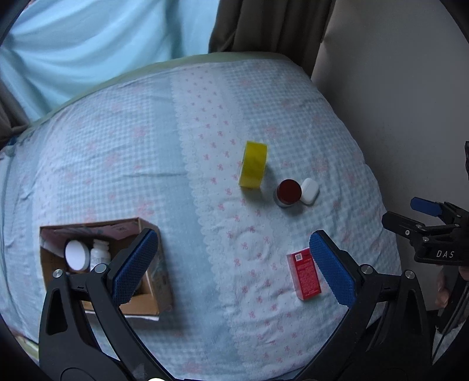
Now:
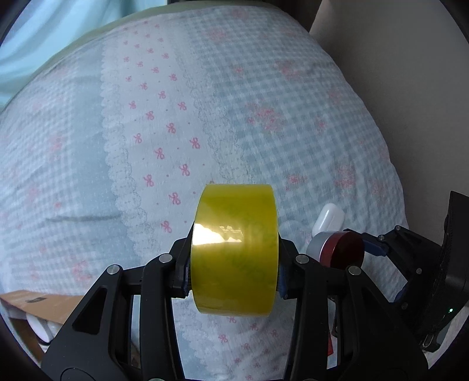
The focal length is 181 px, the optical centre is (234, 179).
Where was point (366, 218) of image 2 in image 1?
[338, 193]
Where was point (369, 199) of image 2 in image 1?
[340, 182]
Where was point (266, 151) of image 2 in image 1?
[270, 148]
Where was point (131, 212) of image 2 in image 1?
[193, 172]
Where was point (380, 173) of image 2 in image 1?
[352, 168]
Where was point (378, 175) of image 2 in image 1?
[349, 169]
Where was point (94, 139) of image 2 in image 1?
[171, 134]
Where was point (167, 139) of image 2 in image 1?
[217, 138]
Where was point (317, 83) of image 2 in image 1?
[305, 112]
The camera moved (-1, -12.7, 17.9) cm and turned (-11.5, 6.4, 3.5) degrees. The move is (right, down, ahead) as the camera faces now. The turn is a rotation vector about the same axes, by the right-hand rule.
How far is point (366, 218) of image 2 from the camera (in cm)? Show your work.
Match in image 1: (338, 193)
Lens distortion: too large to triangulate
Depth ~ 24.0 cm
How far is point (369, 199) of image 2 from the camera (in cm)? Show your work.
Match in image 1: (340, 182)
Lens distortion: too large to triangulate
Depth ~ 24.7 cm
